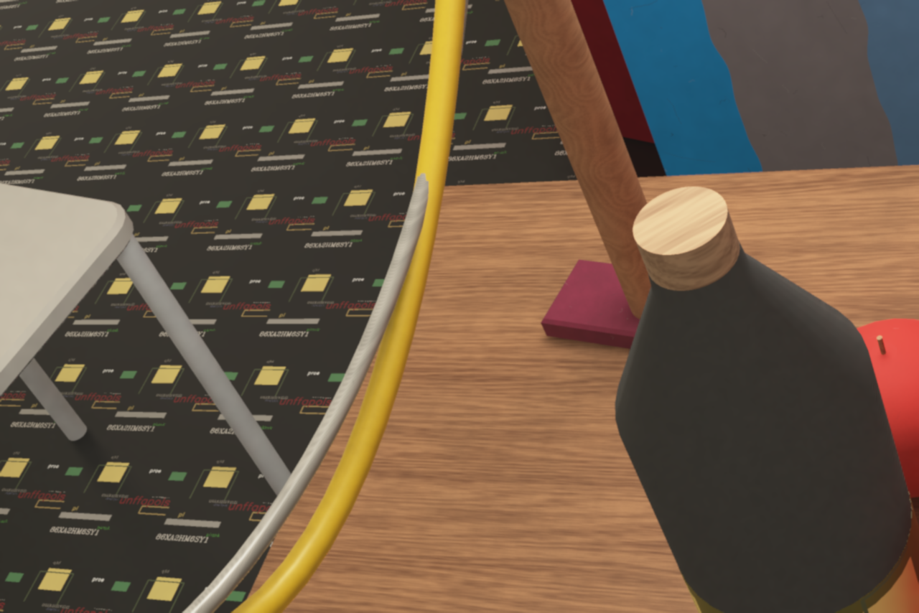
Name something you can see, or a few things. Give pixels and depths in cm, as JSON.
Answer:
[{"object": "bottle", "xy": [760, 430], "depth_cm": 54.2}]

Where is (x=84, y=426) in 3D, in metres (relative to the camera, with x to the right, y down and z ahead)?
(-0.497, 0.158, 2.269)

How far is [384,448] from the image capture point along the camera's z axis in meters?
0.955

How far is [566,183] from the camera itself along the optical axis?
3.479ft

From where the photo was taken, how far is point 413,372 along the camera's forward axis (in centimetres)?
98.9

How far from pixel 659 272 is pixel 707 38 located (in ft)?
2.915

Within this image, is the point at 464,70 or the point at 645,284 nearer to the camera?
the point at 645,284

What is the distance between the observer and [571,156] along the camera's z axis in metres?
0.856

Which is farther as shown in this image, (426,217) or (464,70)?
(464,70)

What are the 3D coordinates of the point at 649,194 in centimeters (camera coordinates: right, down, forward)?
(11.4, -6.7, 102.6)

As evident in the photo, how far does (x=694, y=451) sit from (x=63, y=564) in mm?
1677

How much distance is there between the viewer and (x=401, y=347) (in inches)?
29.09

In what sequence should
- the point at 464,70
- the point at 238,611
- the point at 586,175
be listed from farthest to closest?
the point at 464,70 > the point at 586,175 > the point at 238,611

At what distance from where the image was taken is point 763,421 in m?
0.541

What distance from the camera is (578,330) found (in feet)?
3.115

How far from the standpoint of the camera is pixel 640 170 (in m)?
2.244

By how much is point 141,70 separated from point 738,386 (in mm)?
2461

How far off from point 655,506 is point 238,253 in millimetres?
1879
